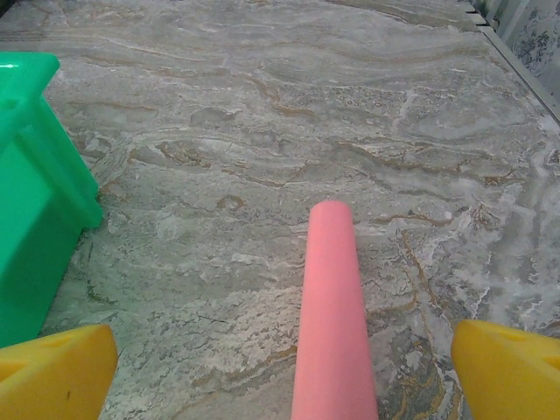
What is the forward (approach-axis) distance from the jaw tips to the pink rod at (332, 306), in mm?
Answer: 35 millimetres.
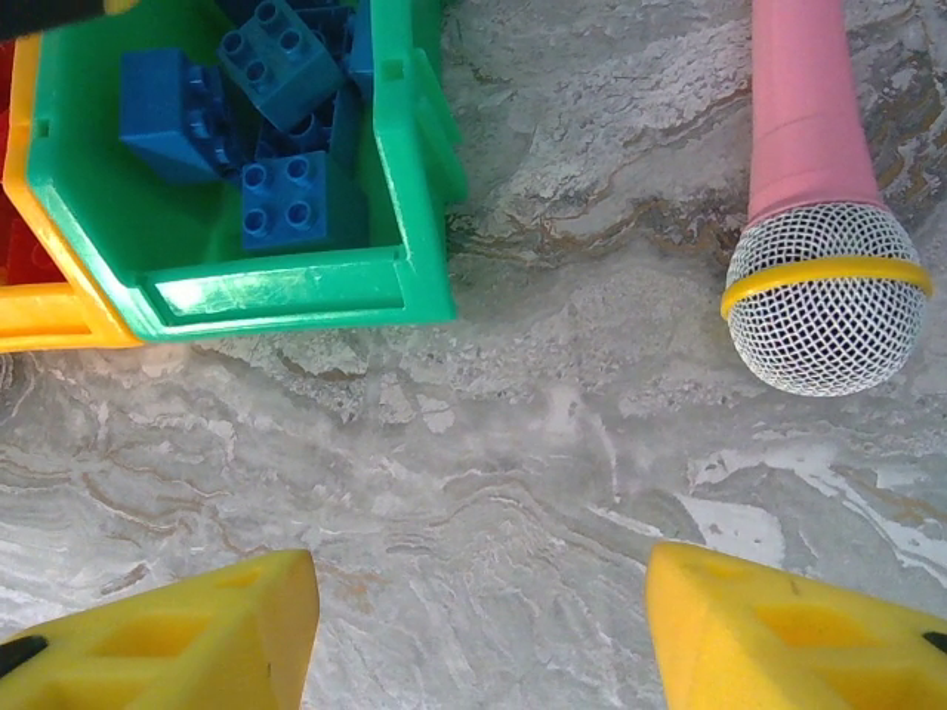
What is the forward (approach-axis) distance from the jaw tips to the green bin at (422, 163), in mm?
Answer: 94 millimetres.
